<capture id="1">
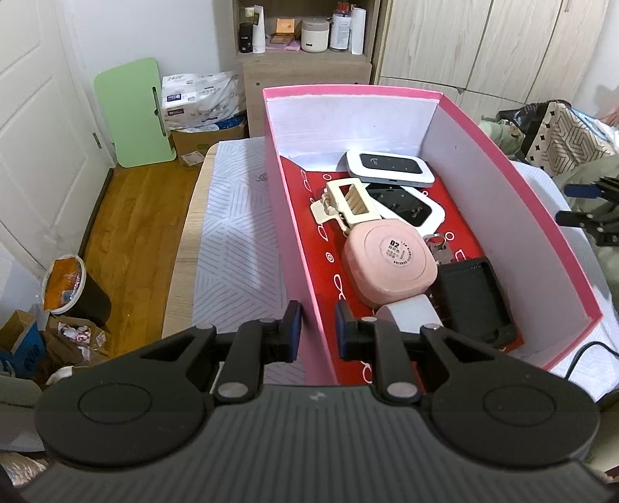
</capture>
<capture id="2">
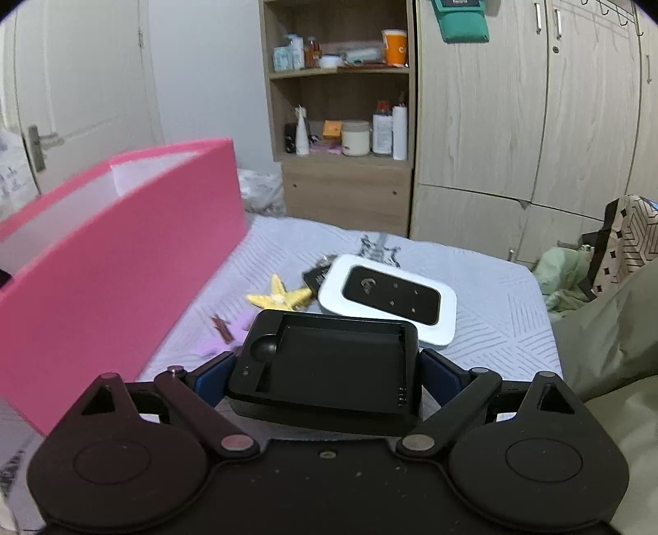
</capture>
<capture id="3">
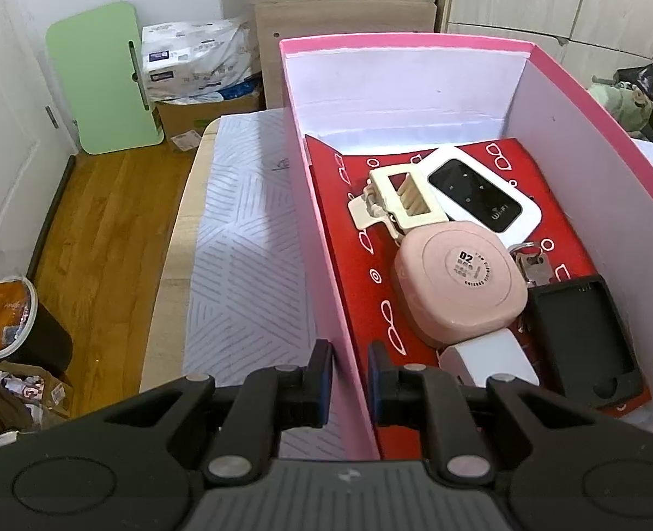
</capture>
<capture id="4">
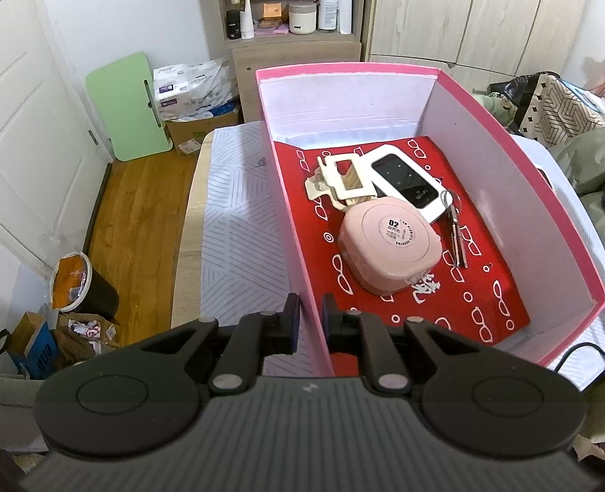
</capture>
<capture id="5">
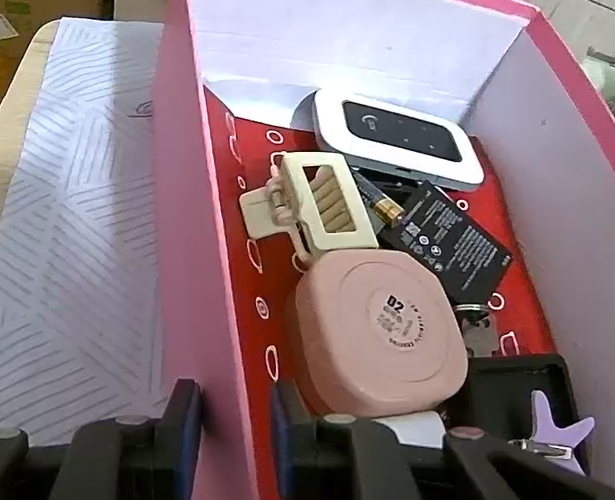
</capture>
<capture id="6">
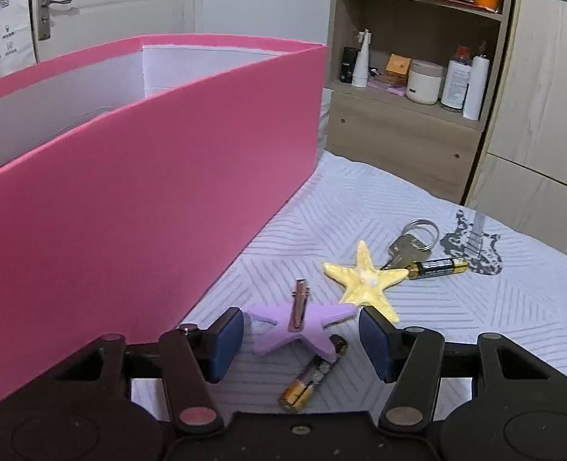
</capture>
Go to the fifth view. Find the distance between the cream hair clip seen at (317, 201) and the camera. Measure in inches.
Somewhere near 10.9 inches.
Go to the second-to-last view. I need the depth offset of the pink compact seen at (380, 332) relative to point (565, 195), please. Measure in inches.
Around -2.2 inches, I think.
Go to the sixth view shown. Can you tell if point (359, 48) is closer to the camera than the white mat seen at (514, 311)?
no
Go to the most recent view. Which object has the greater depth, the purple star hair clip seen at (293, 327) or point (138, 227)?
That's the purple star hair clip seen at (293, 327).
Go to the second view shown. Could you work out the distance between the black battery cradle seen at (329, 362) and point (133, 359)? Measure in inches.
5.3 inches
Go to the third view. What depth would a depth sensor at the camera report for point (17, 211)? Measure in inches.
Somewhere near 41.0 inches.
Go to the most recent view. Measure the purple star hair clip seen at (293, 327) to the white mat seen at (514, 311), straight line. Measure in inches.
My estimate is 5.6 inches.
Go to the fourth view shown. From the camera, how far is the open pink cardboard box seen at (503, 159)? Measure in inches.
Looks like 8.3 inches.
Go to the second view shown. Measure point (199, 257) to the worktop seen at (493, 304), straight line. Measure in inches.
Best guess: 9.8 inches.
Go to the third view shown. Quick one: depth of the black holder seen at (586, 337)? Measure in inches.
That's 8.3 inches.
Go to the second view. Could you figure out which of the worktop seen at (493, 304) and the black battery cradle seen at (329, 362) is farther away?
Farther: the worktop
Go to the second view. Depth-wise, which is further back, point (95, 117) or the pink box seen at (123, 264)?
My answer is point (95, 117).
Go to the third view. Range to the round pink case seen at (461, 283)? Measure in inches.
I'd estimate 8.7 inches.
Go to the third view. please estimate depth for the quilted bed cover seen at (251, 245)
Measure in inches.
Approximately 11.0 inches.
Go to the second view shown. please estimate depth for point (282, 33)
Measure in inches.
32.5 inches from the camera.
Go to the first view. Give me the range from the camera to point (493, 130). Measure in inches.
About 38.6 inches from the camera.
